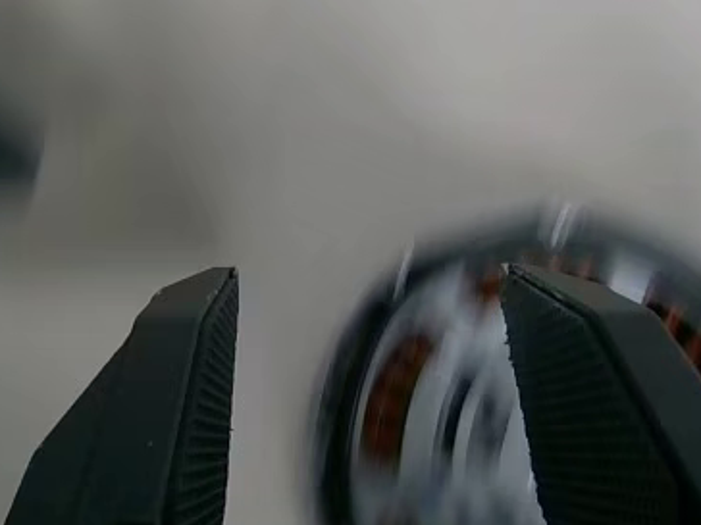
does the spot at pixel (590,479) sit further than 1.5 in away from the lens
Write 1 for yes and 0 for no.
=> 1
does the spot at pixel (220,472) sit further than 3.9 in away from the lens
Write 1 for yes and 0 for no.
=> 0
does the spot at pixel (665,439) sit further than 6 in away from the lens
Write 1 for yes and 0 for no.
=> 0
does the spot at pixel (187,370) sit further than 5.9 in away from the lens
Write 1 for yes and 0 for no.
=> 0
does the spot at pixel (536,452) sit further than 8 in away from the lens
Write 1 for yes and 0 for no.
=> 0
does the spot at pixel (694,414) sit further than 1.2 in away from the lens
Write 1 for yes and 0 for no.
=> 1
